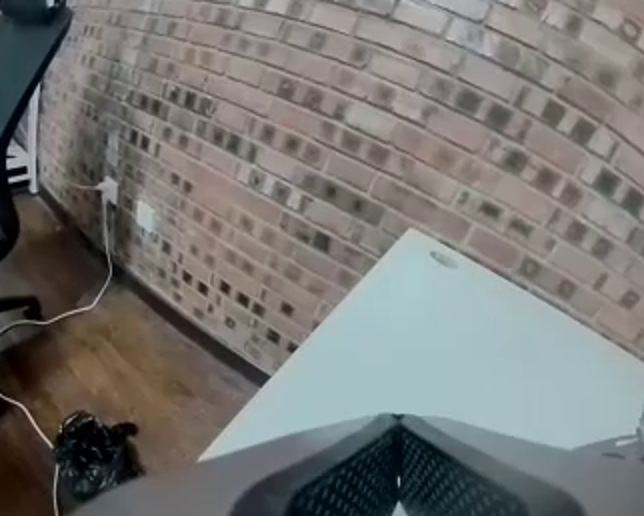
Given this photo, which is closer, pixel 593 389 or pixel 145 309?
pixel 593 389

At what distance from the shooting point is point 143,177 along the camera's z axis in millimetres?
995

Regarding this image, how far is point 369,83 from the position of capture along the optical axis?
0.59m

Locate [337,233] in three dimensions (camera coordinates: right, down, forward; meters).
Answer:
(0.035, -0.060, 0.724)

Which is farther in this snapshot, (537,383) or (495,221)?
(495,221)

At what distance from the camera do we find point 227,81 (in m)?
0.74

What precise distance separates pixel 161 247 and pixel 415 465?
45.00 inches

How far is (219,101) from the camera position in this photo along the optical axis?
76.8 cm

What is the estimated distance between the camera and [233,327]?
1002mm

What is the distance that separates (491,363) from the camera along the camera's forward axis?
0.999 ft

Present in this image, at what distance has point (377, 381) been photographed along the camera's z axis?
0.784ft

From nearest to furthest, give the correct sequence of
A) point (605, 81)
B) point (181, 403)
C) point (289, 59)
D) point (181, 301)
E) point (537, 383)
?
point (537, 383), point (605, 81), point (289, 59), point (181, 403), point (181, 301)

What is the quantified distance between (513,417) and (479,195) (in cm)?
45.1

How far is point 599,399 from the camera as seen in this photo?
0.29 m

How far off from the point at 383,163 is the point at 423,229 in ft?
0.55

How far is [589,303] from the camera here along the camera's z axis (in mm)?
495

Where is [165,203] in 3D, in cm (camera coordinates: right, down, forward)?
(-51.9, -17.8, 97.4)

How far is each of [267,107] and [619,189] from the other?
811mm

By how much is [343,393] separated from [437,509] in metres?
0.15

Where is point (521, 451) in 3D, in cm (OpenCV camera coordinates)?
(5.1, 5.3, 6.1)

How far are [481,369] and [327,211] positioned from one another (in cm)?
51.6

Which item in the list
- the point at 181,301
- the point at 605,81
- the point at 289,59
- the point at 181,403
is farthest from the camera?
the point at 181,301

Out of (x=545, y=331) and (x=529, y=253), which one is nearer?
(x=545, y=331)
